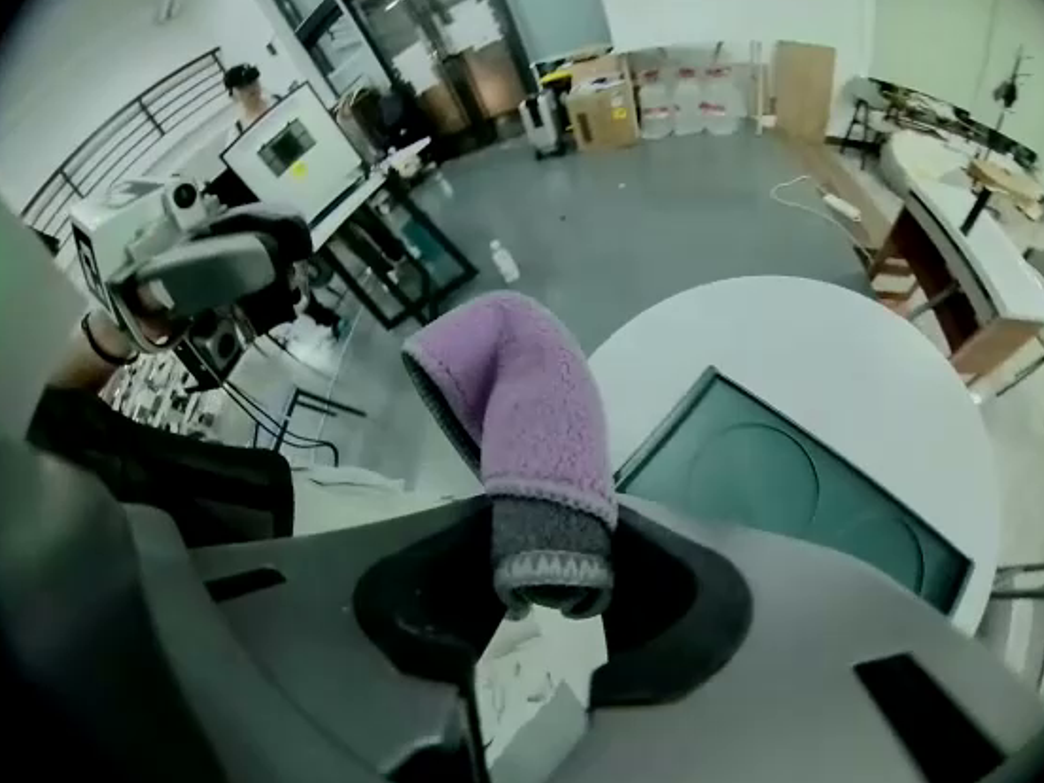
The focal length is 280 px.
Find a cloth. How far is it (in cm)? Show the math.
Pixel: (511, 394)
Edges: (479, 478), (606, 428)
Apparent size = sqrt((606 - 479)**2 + (478 - 428)**2) = 136 px
Physical size ~ 4.3 cm
Depth = focal length * physical size / apparent size = 280 * 4.3 / 136 = 8.9 cm
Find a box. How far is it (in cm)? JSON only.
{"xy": [797, 481], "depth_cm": 13.6}
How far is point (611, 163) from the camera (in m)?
1.907
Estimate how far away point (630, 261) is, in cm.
131.7
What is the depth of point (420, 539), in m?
0.065
